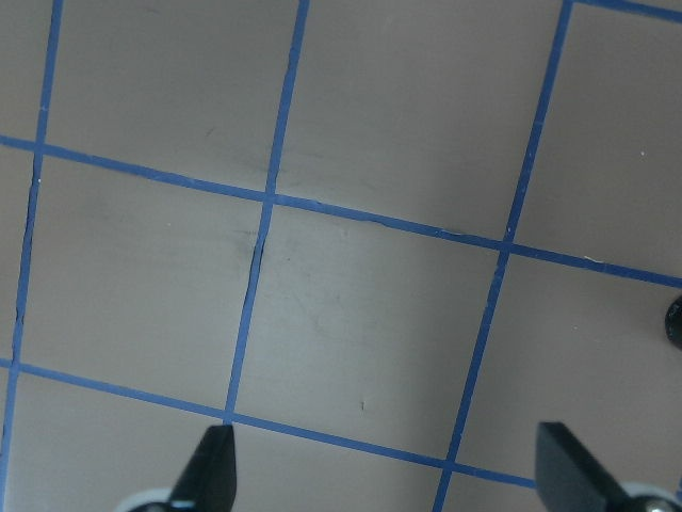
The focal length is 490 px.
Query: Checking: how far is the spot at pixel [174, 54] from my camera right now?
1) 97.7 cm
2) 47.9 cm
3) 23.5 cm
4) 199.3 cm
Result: 2
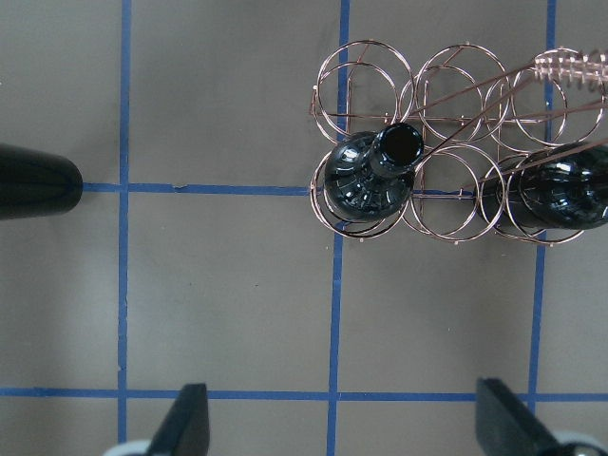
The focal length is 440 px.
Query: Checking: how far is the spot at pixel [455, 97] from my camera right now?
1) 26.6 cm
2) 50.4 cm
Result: 2
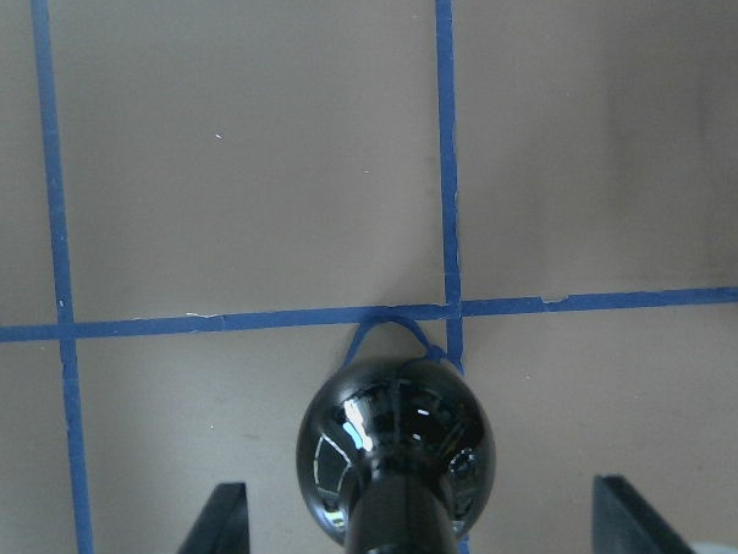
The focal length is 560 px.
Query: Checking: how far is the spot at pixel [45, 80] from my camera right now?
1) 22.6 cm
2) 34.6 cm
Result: 2
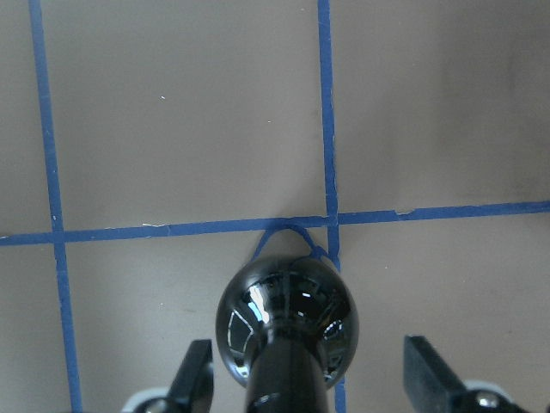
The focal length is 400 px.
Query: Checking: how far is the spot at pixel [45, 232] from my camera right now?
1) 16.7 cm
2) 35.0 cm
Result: 2
